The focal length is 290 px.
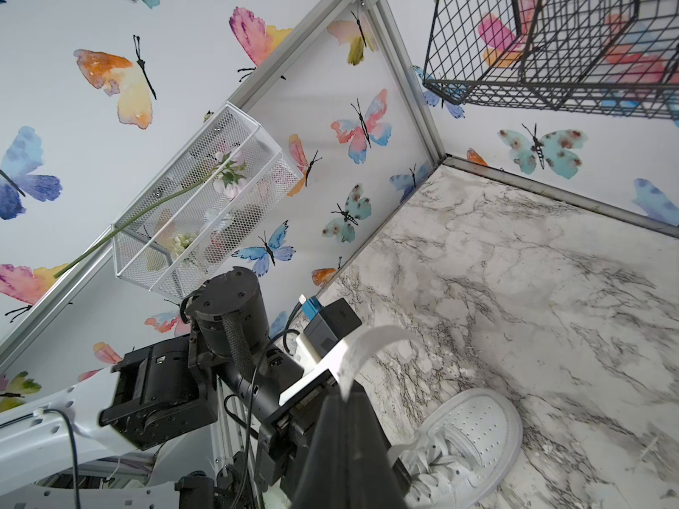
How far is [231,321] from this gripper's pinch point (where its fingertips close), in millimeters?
140

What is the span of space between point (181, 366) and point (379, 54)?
0.618m

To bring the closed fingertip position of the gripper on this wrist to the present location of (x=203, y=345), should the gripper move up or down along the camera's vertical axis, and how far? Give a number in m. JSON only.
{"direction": "down", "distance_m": 0.021}

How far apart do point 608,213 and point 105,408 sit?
656 millimetres

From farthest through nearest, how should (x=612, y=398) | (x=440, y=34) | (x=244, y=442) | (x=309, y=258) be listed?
(x=309, y=258) > (x=244, y=442) > (x=440, y=34) > (x=612, y=398)

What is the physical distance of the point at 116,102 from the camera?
43.9cm

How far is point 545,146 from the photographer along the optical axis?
1.573 ft

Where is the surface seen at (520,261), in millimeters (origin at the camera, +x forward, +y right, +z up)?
(470, 298, -10)

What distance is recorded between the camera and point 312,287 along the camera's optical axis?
2.492ft

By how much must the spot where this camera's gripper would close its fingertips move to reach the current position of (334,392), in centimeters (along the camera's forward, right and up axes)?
(13.6, -0.4, -5.4)

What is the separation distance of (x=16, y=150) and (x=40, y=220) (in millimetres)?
101

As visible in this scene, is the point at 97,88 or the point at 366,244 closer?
the point at 97,88

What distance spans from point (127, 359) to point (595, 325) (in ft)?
1.754

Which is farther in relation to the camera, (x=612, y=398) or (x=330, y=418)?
(x=612, y=398)

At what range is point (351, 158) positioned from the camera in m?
0.656

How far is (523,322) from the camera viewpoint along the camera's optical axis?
1.382ft

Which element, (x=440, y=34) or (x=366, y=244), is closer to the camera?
(x=440, y=34)

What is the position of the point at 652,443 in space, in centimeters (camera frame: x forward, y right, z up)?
(29.8, 32.5, -18.4)

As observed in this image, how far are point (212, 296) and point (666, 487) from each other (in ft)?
1.503

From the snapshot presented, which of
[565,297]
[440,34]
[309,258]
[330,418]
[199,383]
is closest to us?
[330,418]

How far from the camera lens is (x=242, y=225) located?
0.429m

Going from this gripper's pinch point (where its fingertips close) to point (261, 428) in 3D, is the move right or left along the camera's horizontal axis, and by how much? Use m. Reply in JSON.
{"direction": "left", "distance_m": 0.063}

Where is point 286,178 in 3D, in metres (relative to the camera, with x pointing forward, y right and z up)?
(0.425, -0.080, 0.106)

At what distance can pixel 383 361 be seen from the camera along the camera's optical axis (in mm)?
510

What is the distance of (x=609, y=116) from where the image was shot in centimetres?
36.7

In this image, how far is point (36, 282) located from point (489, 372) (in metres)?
0.747

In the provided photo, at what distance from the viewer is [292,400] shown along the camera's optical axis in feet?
0.745
